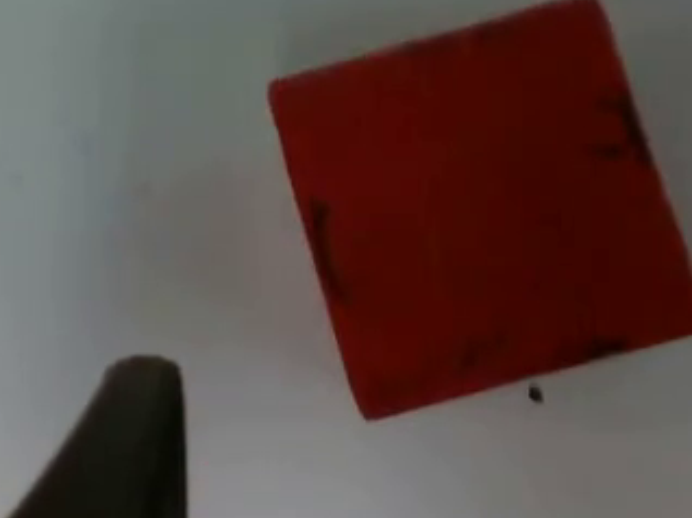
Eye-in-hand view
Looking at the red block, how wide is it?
about 5 centimetres
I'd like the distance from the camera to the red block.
about 18 centimetres
